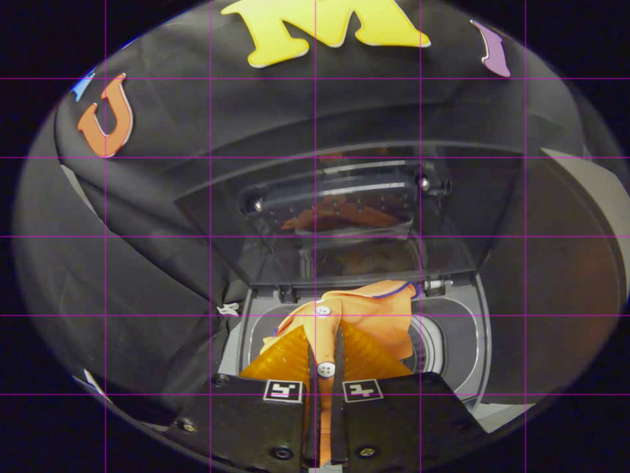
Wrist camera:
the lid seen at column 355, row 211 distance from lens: 18.3 cm
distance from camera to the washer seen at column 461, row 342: 19.1 cm
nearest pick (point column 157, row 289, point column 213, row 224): point column 213, row 224
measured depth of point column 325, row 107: 36.2 cm
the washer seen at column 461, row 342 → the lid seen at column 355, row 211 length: 24.0 cm
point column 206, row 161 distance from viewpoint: 45.8 cm
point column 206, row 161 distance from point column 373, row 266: 48.9 cm
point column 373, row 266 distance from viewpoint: 24.4 cm
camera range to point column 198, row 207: 20.7 cm
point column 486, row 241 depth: 18.4 cm
